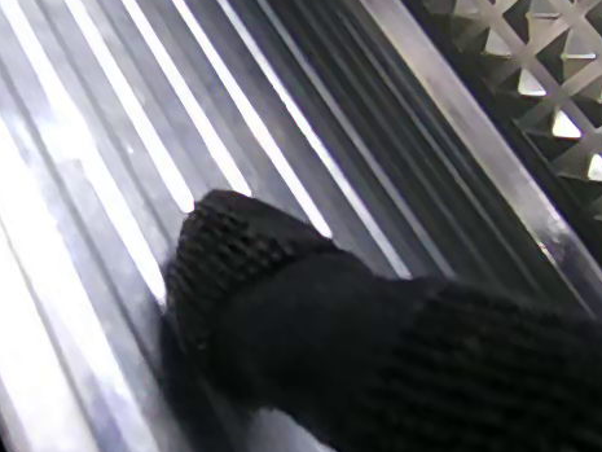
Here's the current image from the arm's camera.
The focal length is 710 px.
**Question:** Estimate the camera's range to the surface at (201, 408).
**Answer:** 4.0 in

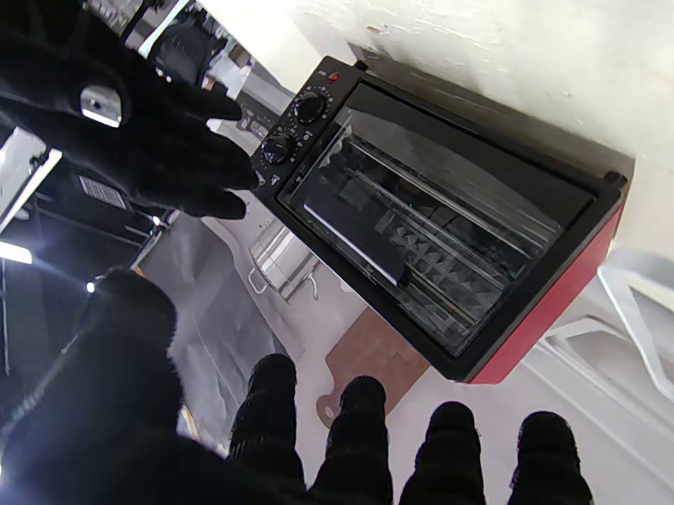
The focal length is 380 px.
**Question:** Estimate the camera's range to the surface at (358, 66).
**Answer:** 16.9 in

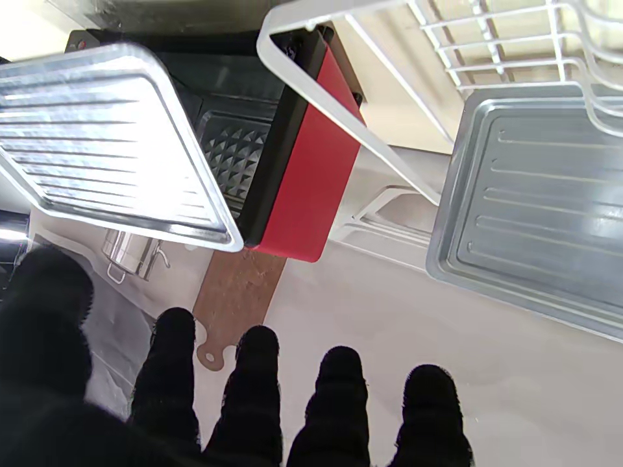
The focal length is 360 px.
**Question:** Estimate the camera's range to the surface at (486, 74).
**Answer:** 11.6 in

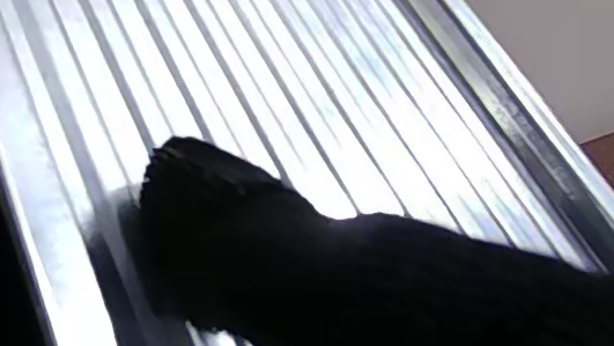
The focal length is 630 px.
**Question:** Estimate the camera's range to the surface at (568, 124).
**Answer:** 20.0 in

